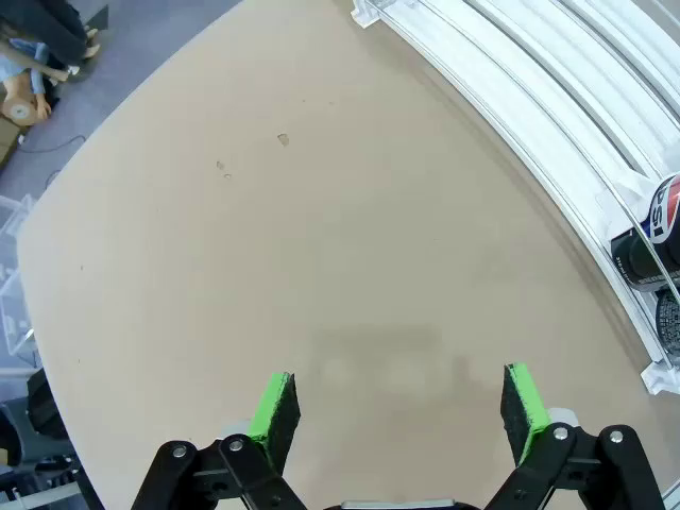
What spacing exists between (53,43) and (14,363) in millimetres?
1728

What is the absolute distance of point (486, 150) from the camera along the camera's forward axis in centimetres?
24.9

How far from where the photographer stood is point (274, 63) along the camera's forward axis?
0.306m

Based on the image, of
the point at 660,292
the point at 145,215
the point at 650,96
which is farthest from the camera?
the point at 145,215

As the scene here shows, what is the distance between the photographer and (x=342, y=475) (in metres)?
0.241

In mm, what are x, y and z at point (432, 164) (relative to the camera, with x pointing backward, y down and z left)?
(-257, -66, -65)

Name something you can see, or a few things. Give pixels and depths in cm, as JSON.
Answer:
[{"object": "Pepsi can", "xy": [653, 239], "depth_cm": 14.6}]

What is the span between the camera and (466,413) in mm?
227

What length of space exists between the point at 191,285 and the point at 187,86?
7.68 inches

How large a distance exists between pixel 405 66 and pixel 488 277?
0.174 meters

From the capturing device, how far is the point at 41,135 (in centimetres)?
177.7

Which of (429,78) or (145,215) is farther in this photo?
(145,215)

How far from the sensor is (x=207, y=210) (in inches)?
11.76

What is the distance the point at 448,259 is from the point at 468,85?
12.8 cm

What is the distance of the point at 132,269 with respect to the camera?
312 mm

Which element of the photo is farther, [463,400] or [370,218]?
[370,218]

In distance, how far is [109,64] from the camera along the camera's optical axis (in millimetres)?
1684

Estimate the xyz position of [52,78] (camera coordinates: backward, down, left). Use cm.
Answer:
(-171.2, -112.4, 177.6)
